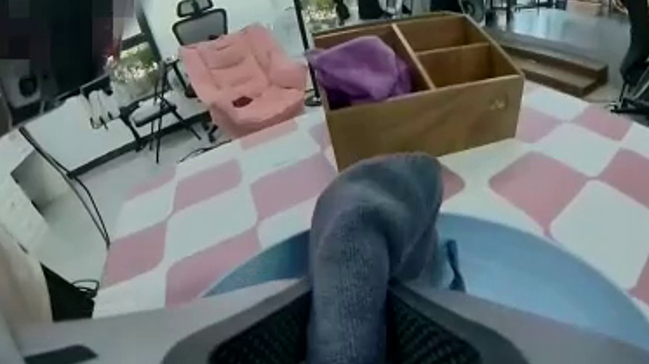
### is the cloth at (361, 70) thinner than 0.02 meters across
Nope

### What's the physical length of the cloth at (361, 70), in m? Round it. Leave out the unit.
0.08

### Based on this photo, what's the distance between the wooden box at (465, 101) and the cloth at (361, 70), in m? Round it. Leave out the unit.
0.10

